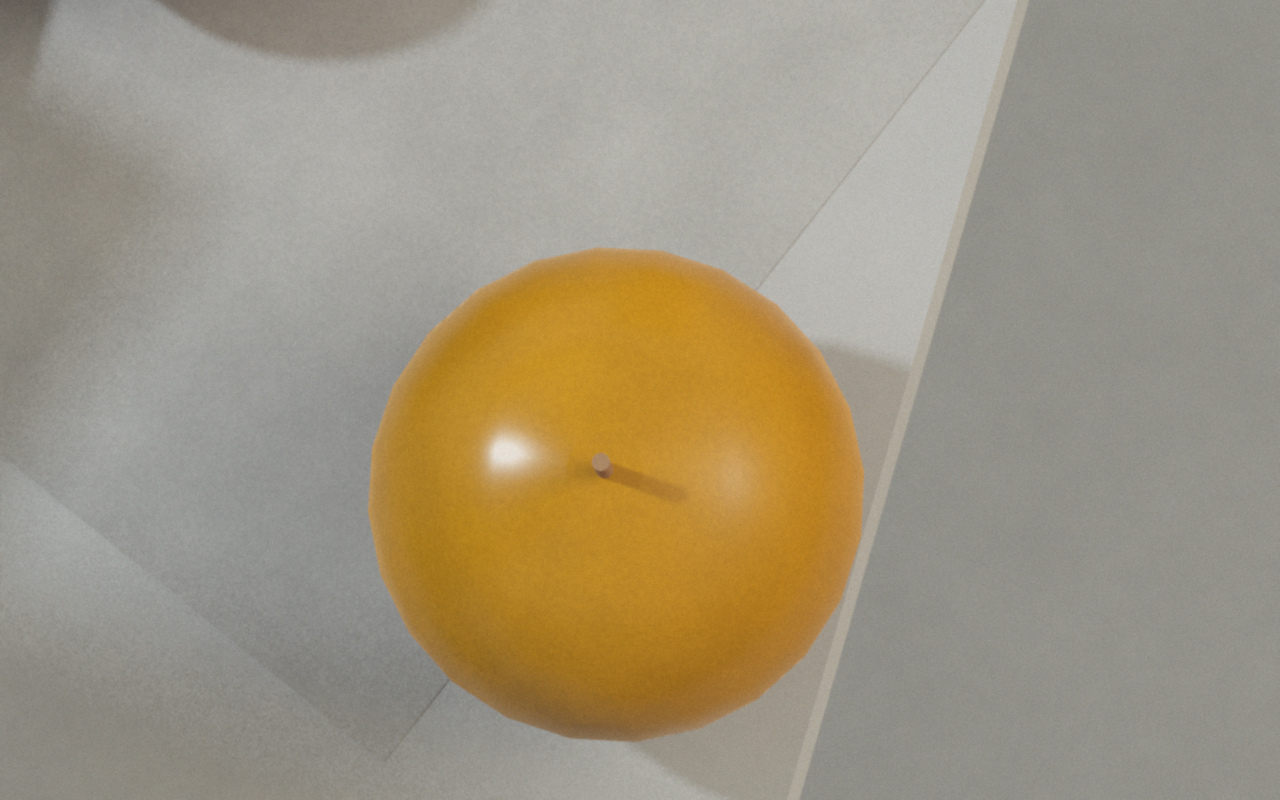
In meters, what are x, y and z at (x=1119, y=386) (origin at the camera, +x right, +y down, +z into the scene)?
(0.243, -0.007, 1.394)

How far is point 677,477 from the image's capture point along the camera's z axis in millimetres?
395

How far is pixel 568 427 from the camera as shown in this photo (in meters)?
0.40

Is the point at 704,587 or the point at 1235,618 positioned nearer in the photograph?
the point at 704,587

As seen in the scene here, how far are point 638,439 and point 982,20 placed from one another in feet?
0.40

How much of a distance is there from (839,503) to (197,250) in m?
0.13

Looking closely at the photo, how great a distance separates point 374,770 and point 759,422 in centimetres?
10.4

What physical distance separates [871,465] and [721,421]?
7.2cm

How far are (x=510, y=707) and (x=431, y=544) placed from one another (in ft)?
0.10

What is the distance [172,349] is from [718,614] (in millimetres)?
123

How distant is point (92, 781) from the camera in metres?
0.46

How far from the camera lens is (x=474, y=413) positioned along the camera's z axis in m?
0.40

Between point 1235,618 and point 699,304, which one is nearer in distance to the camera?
point 699,304

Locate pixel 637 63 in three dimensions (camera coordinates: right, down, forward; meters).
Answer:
(0.000, -0.058, 0.475)

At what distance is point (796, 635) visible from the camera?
41.1cm

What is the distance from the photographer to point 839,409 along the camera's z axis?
41.6cm

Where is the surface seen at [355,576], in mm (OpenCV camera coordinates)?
(-48, 30, 465)

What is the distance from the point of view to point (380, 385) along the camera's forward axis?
0.47 metres

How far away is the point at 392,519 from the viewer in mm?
411

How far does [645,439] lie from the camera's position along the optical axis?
0.40 meters
